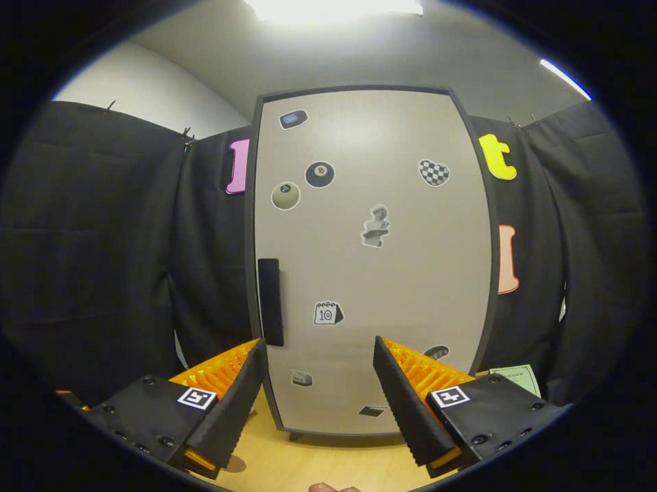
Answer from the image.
From where this photo was taken, how far away is the spot at pixel (376, 311)?
approx. 29.6cm
From where this photo was taken, how far away is the spot at pixel (434, 378)?
approx. 7.9cm
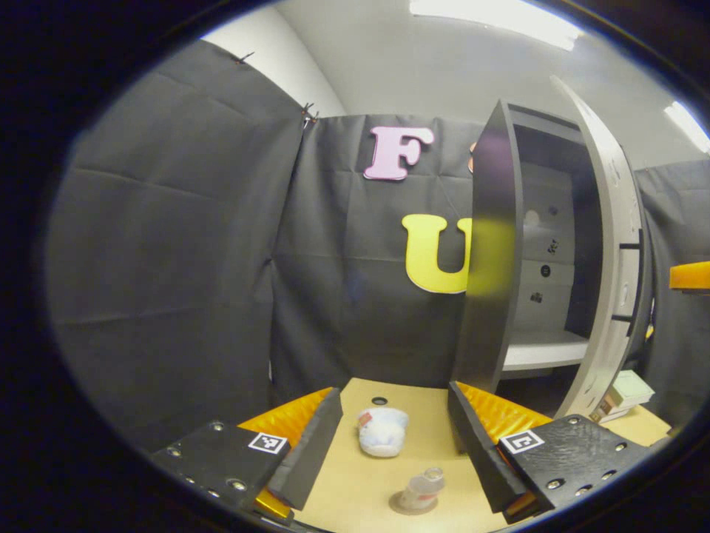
From where this photo was taken, how far away is the spot at pixel (227, 344)?
approx. 72.6cm
From where this photo was taken, how far away is the spot at pixel (437, 368)?
approx. 83.5cm
